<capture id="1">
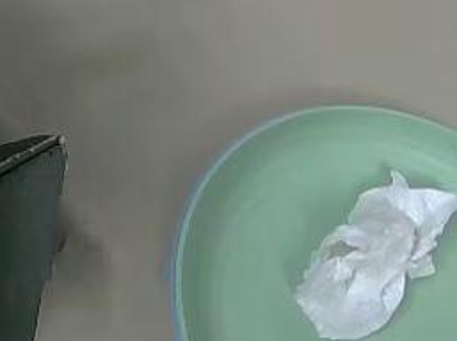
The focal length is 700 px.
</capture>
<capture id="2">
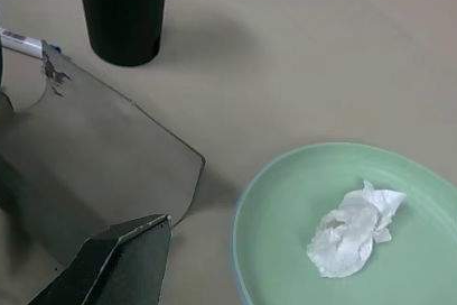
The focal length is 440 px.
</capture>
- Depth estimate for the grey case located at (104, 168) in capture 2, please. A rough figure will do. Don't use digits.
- Thirty-one centimetres.
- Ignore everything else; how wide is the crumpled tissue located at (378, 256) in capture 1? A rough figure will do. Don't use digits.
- Three centimetres.
